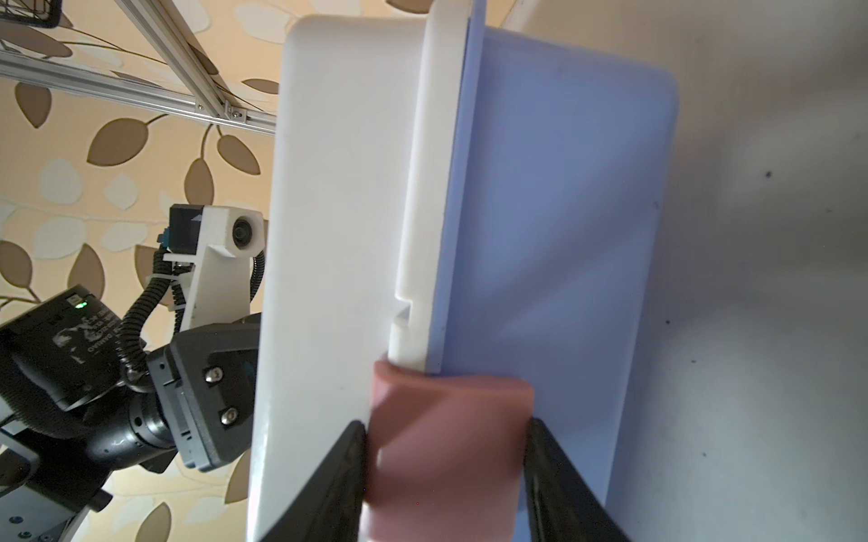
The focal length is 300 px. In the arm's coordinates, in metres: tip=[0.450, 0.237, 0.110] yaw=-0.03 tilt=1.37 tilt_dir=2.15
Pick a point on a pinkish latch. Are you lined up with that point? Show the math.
Pinkish latch: at (446, 450)
Where the gripper would land if it went straight down: (660, 432)
Gap right in the image ≈ 0.009 m, after correcting for the viewing angle (in raw pixels, the point is left of the landing spot)
Gap up in the image ≈ -0.004 m
Image right, in the arm's axes = (cos(yaw), sin(yaw)) = (cos(-0.03), sin(-0.03)) = (1.000, -0.030)
Image up, in the arm's axes = (-sin(yaw), cos(yaw)) = (0.030, 1.000)
Move = gap right · image right + gap up · image up = 0.009 · (1.000, -0.030) + (-0.004) · (0.030, 1.000) = (0.009, -0.004) m
New position = tip + move = (0.450, 0.237) + (0.009, -0.004) = (0.459, 0.233) m
Length of the move = √(0.009² + (-0.004)²) = 0.010 m
Lined up (within 0.02 m)? 0.010 < 0.02, so yes
